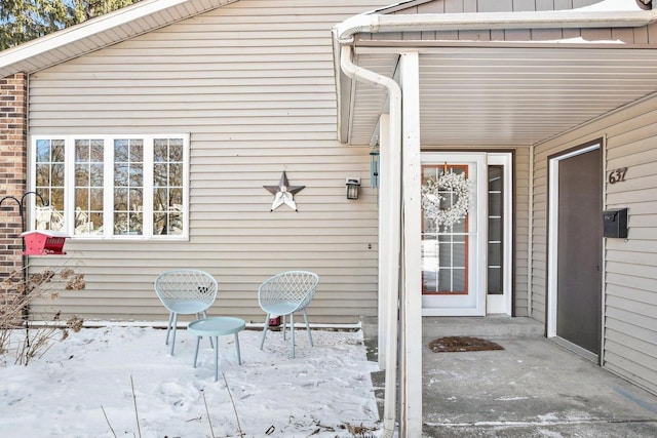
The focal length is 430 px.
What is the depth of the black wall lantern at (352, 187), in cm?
496.1
